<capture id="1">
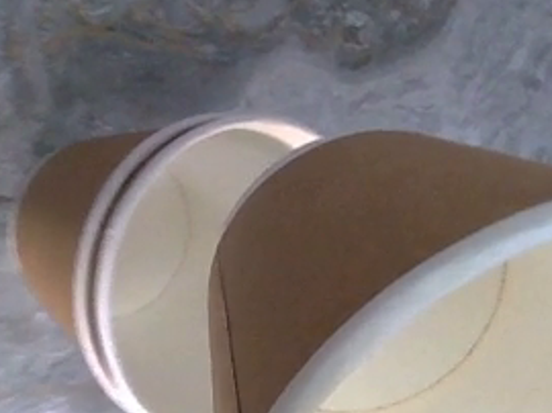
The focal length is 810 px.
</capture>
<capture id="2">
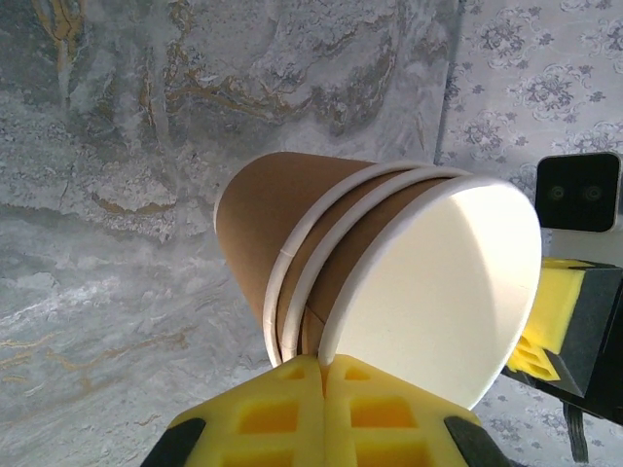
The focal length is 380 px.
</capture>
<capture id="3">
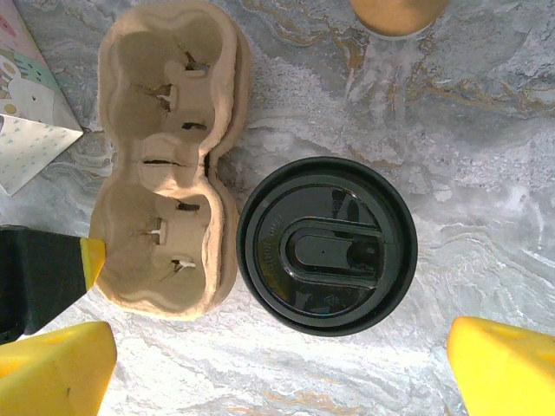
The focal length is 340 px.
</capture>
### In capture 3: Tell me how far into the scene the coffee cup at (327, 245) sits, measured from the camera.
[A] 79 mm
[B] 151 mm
B

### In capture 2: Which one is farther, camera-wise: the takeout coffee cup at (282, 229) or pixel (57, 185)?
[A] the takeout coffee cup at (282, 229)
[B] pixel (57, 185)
B

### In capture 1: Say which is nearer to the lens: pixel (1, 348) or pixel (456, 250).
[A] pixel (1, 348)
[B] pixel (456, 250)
B

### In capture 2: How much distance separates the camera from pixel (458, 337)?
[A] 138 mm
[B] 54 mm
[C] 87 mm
A

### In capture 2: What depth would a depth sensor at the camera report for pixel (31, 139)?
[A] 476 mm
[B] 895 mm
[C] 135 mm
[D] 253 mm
C

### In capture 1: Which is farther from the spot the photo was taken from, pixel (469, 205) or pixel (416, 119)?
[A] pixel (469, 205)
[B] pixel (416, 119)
B

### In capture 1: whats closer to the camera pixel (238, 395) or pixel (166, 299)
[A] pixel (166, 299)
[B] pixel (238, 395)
B

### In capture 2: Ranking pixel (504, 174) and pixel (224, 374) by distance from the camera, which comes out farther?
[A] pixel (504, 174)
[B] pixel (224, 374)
A

